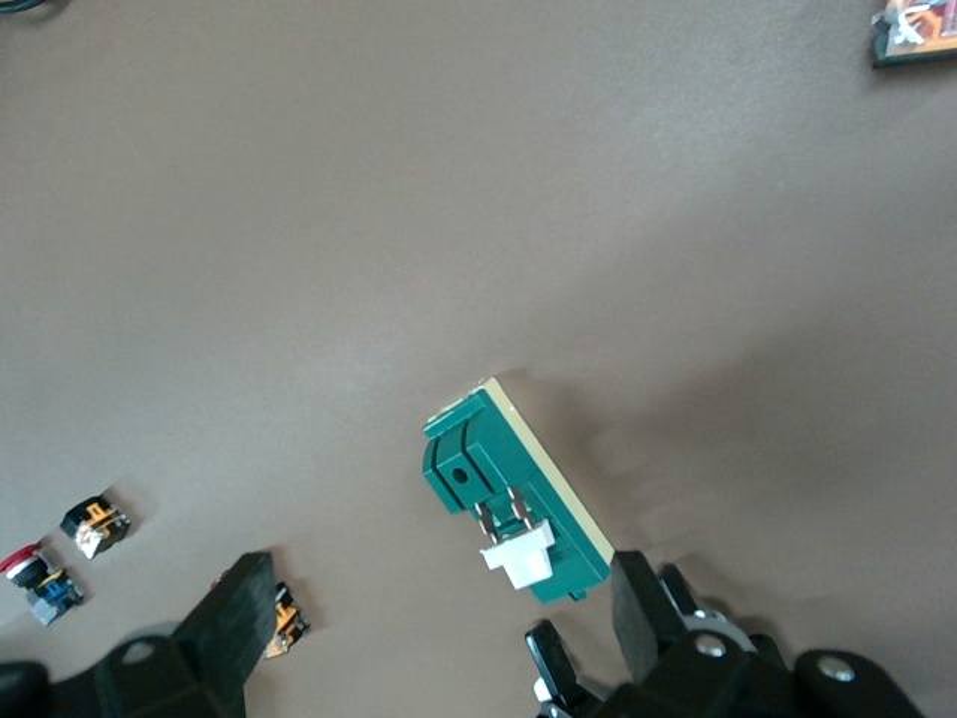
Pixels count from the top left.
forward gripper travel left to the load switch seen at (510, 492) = 0.125 meters
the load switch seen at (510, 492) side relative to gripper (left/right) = right
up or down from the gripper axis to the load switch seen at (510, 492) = down
